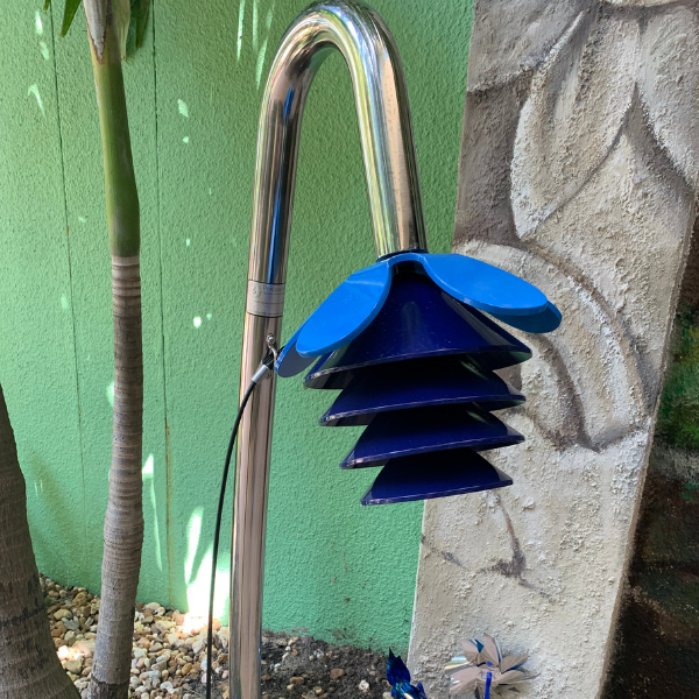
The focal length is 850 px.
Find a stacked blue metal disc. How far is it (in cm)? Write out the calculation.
Pixel: (422, 387)
Edge pixels: (415, 254), (429, 496)
Size in the image = √((429 − 415)² + (496 − 254)²) = 242 px
Physical size ≈ 32.1 cm
Depth = focal length × physical size ÷ size in the image = 850 × 32.1 ÷ 242 = 112.7 cm
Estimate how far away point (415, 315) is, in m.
1.098
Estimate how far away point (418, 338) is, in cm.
107.9
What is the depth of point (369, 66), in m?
1.223
